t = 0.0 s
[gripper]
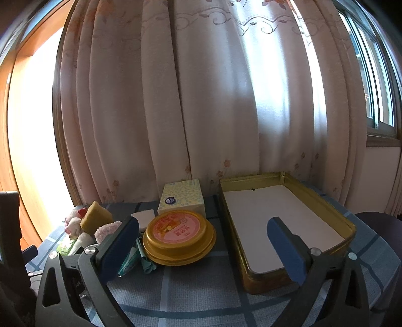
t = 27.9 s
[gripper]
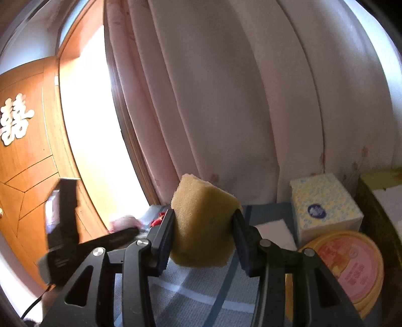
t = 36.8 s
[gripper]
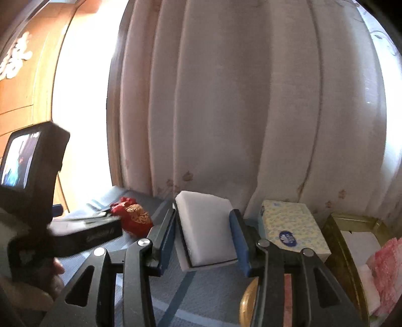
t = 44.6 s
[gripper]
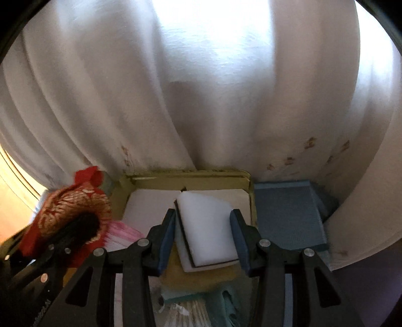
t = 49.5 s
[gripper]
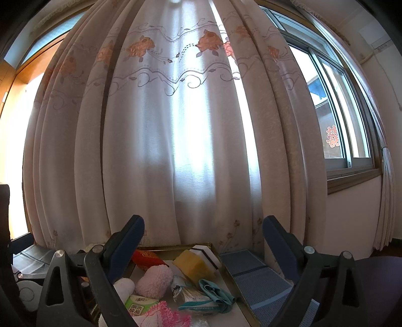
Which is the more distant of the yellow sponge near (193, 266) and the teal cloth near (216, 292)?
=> The yellow sponge.
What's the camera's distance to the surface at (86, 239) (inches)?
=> Around 12.0 in.
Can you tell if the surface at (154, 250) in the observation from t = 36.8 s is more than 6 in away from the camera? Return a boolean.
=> False
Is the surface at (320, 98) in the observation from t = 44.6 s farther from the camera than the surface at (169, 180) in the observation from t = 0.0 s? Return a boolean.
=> False
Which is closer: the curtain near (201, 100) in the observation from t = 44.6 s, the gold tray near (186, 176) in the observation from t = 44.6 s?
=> The curtain.
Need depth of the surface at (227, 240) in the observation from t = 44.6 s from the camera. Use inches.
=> Around 4.1 in.
